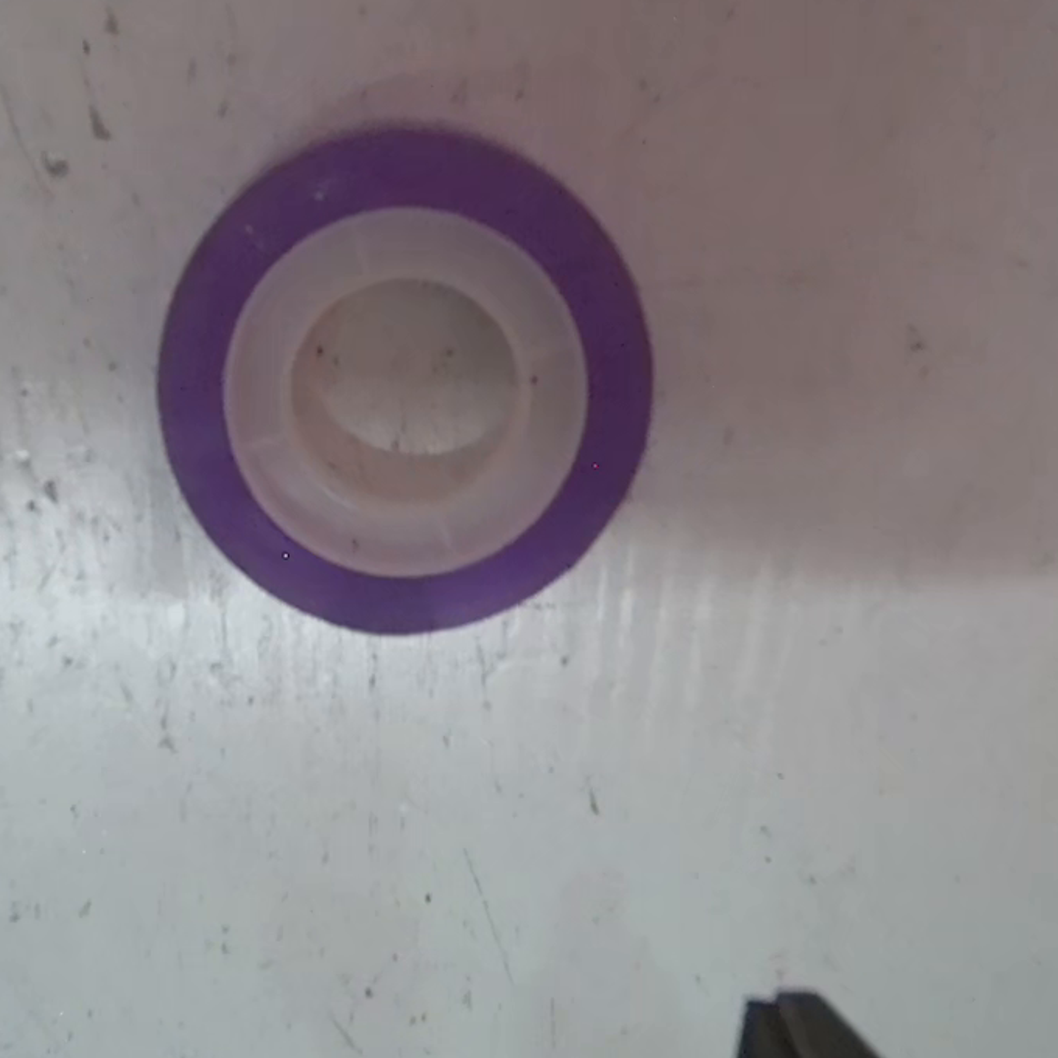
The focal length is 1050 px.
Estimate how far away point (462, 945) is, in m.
0.16
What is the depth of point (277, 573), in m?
0.12
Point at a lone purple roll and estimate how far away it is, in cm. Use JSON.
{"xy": [598, 255], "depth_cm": 11.2}
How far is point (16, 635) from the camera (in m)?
0.14
